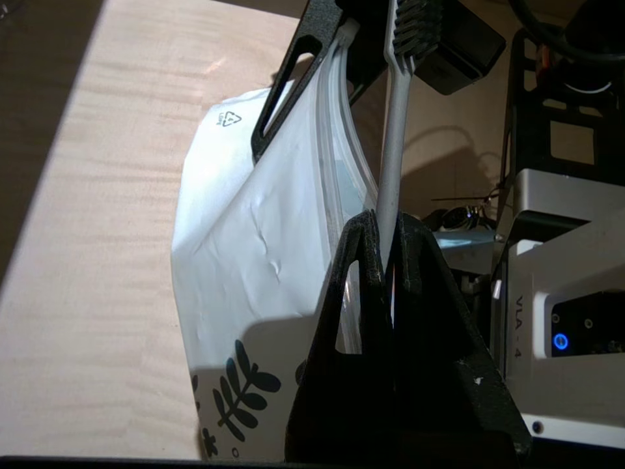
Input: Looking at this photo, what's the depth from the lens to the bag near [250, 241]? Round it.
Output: 16 centimeters
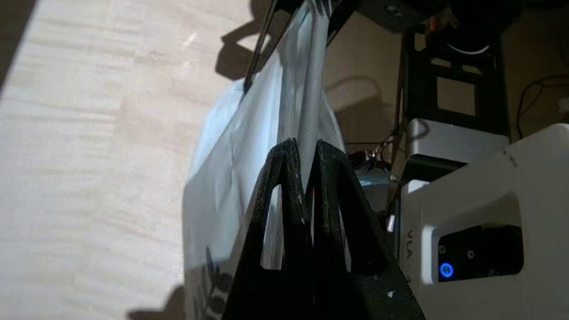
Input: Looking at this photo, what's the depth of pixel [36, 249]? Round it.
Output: 23 centimeters
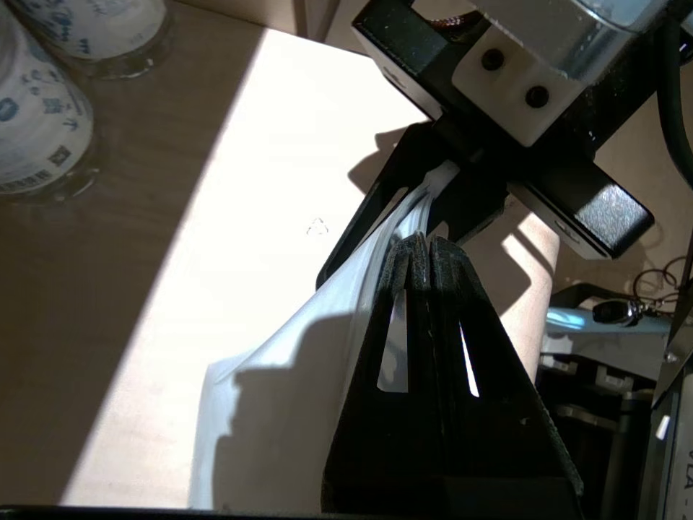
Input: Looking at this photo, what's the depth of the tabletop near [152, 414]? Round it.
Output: 23 centimeters
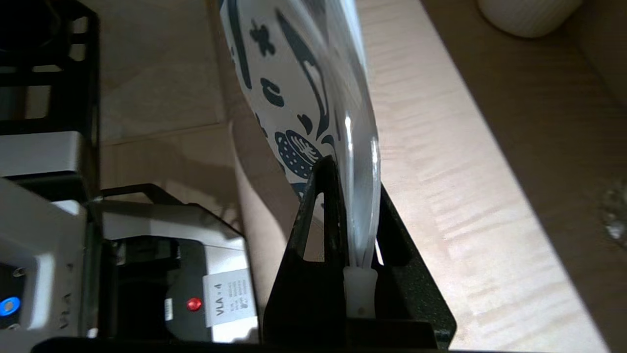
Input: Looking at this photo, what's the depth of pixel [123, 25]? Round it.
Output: 125 centimeters
